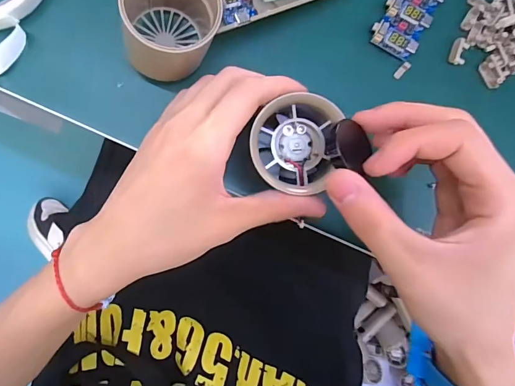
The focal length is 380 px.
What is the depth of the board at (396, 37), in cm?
26.3
